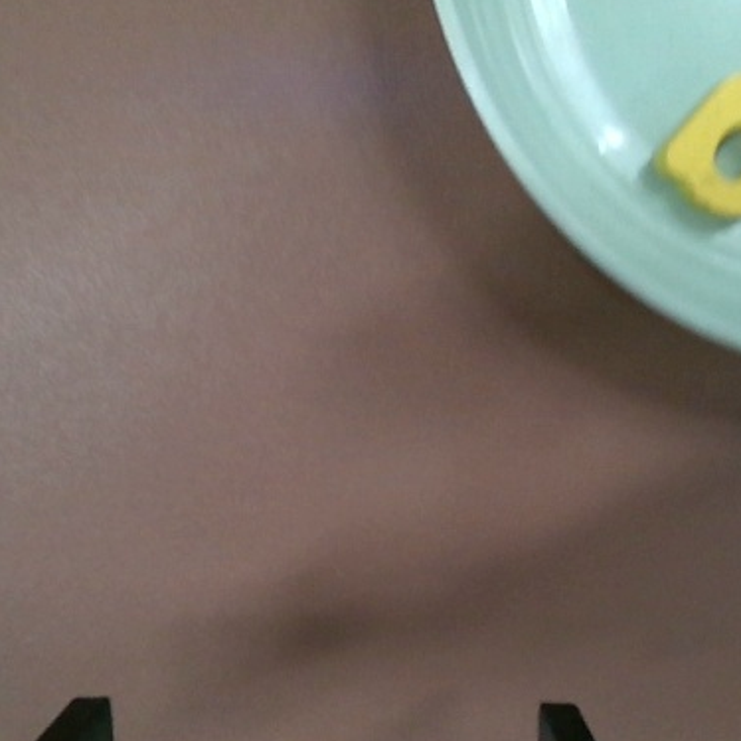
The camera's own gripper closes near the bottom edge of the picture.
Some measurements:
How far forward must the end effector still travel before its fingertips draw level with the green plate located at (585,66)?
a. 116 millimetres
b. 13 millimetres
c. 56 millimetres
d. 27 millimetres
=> b. 13 millimetres
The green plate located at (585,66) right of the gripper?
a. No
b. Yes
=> b. Yes
